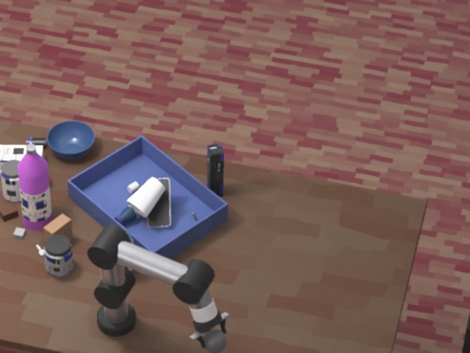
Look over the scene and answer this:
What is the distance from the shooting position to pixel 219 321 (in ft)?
15.71

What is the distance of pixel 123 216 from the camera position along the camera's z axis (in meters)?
5.21

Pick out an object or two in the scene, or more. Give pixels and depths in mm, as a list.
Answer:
- box (215, 168): 5240 mm
- block (9, 213): 5230 mm

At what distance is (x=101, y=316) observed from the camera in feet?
16.22

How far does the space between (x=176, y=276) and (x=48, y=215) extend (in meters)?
0.66

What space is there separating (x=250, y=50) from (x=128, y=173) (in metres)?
1.83

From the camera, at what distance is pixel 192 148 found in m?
6.69

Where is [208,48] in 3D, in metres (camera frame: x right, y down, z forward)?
(-0.111, -0.526, 7.107)

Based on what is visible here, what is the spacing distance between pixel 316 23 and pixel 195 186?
210.0cm

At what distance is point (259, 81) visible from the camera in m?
6.97

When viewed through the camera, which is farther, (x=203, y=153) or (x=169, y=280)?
(x=203, y=153)

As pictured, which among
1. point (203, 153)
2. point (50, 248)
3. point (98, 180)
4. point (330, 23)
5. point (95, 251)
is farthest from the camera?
point (330, 23)

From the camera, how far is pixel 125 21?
23.683ft

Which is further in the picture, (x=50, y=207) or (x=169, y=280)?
(x=50, y=207)

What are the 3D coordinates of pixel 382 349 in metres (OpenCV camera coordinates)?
(0.423, 0.494, 4.920)

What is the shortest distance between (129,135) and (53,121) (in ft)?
1.02

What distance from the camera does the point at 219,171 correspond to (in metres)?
5.25

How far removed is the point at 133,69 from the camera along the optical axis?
7.01 m
